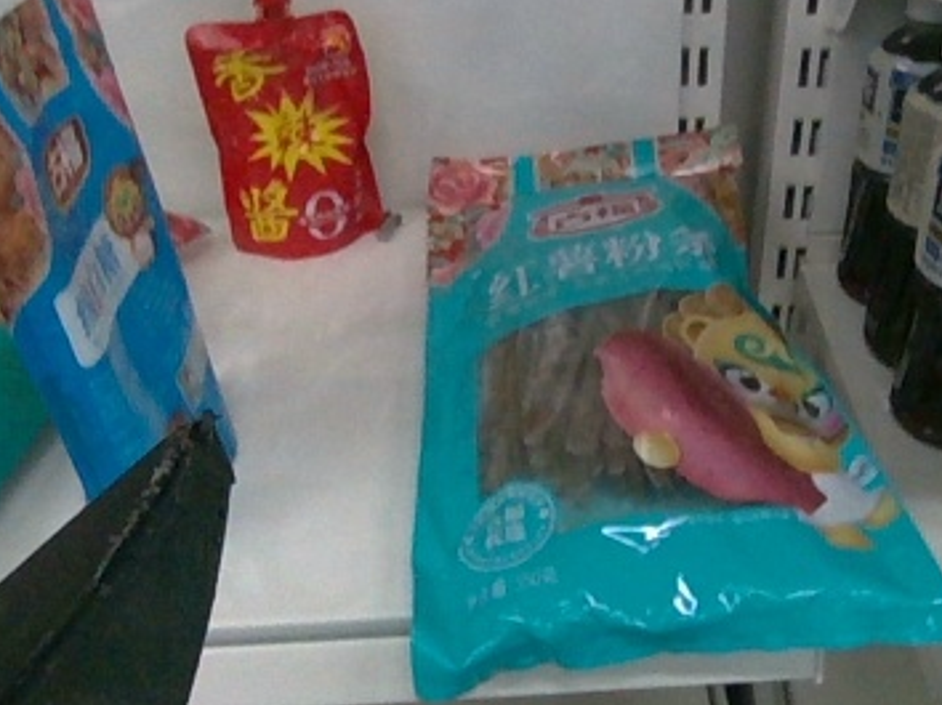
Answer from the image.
[INFO] the teal snack bag @ (642, 485) distance from fingertips: 33.6 centimeters
